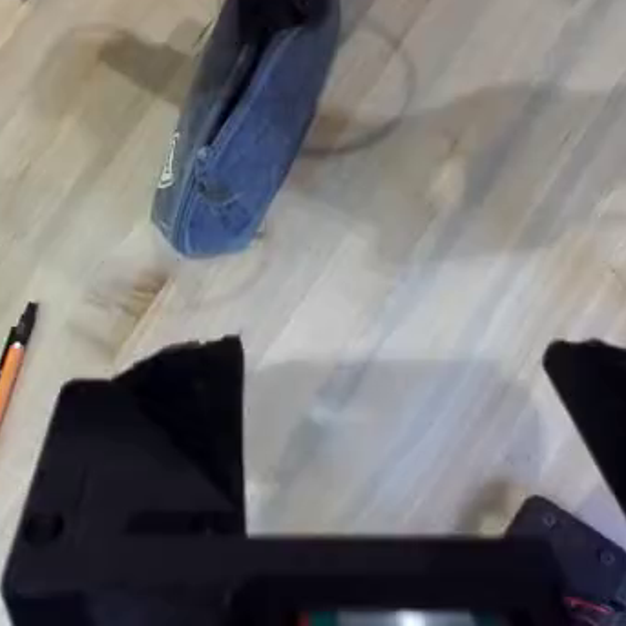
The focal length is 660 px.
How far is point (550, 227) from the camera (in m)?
0.461
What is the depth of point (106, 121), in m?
0.515
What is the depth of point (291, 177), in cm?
48.9
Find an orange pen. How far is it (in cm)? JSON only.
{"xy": [20, 333], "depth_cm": 49.0}
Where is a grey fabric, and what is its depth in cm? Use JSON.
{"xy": [247, 112], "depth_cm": 40.5}
